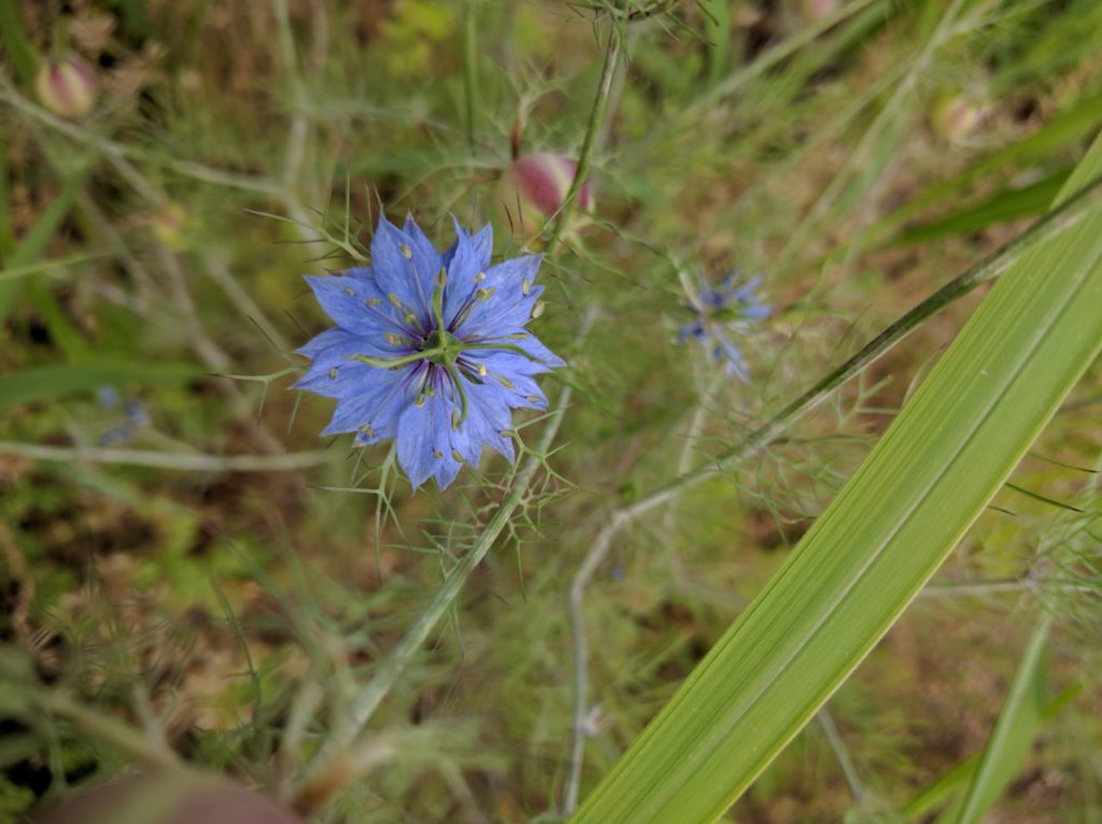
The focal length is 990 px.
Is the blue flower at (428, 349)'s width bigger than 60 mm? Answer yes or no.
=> no
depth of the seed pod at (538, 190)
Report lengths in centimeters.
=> 16.6 cm or so.
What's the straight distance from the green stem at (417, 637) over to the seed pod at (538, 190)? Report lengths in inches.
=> Straight line: 2.9 in.
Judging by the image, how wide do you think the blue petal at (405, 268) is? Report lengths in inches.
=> Looks like 0.4 in.
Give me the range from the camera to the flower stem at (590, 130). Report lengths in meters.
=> The flower stem at (590, 130) sits about 0.142 m away.
